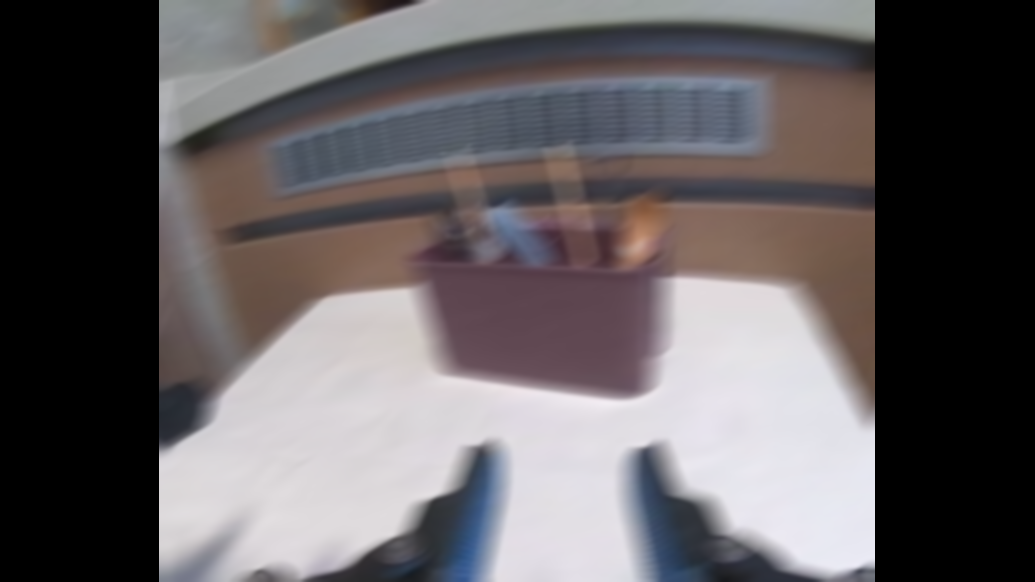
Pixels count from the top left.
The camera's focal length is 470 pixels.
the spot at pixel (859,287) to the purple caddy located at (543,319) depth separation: 4.2 inches
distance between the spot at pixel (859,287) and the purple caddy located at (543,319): 15.3 inches
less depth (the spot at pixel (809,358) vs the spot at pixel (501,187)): the spot at pixel (809,358)
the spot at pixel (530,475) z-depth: 11.0 inches
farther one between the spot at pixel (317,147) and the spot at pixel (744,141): the spot at pixel (317,147)
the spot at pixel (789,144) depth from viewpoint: 16.2 inches
